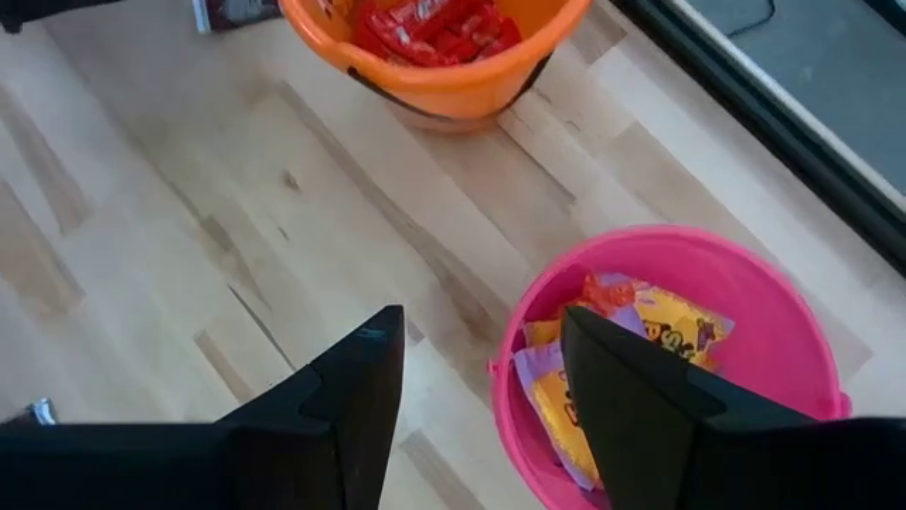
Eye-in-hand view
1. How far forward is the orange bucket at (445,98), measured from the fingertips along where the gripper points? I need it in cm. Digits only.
13.6
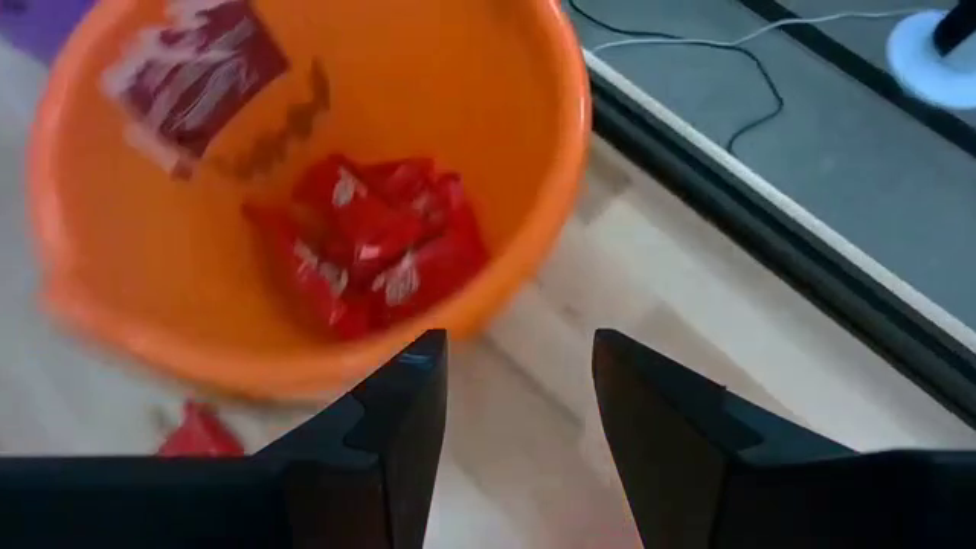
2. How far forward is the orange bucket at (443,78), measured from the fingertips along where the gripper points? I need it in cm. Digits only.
13.8
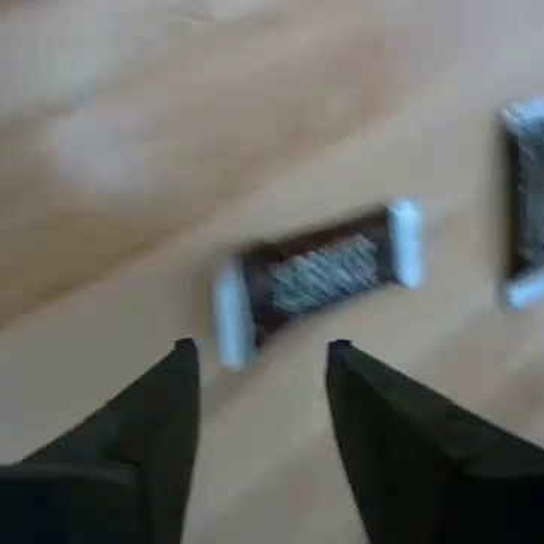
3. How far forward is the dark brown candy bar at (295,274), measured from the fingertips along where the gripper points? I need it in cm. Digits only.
4.4
